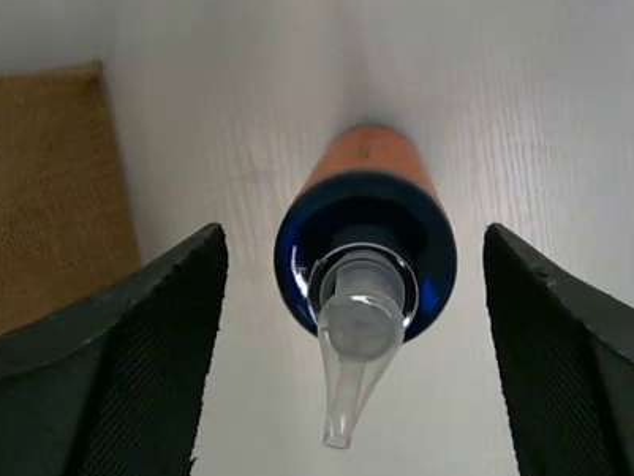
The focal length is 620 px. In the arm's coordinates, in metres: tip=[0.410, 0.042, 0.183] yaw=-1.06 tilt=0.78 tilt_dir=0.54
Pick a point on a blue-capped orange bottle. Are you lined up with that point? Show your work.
Blue-capped orange bottle: pixel (366, 247)
Where the gripper would land if lowered vertically: (355, 221)
Offset right in the image ≈ 0.003 m
Offset up in the image ≈ -0.005 m
Image right, in the arm's axes = (cos(yaw), sin(yaw)) = (cos(-1.06), sin(-1.06)) = (0.489, -0.872)
Image up, in the arm's axes = (-sin(yaw), cos(yaw)) = (0.872, 0.489)
Move = offset right × image right + offset up × image up = 0.003 × (0.489, -0.872) + (-0.005) × (0.872, 0.489) = (-0.003, -0.005) m
New position = tip + move = (0.410, 0.042) + (-0.003, -0.005) = (0.407, 0.037) m
Length of the move = √((-0.003)² + (-0.005)²) = 0.006 m
Lined up (within 0.02 m)? 0.006 < 0.02, so yes
